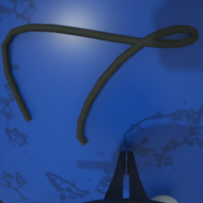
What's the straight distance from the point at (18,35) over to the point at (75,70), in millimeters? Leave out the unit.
52
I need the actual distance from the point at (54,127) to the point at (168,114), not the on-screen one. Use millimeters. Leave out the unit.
91
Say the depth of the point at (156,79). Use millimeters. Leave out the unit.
117
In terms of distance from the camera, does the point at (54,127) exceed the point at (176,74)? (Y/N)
Y
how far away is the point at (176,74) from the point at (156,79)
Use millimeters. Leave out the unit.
14
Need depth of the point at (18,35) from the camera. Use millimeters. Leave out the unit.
118
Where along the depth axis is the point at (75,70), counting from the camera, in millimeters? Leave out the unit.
122
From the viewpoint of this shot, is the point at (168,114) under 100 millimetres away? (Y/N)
N
